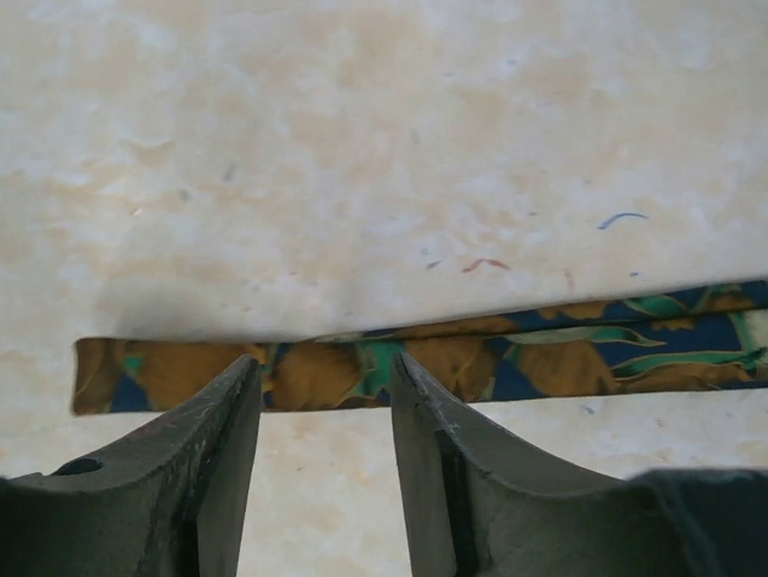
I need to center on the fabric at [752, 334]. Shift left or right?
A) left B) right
B
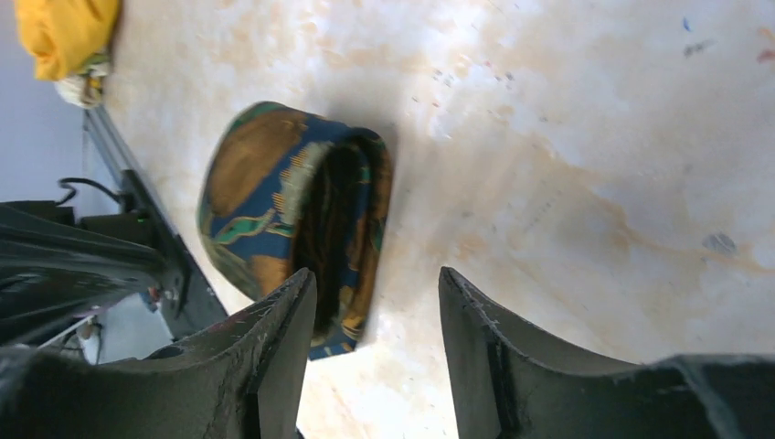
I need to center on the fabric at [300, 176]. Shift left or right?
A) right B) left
B
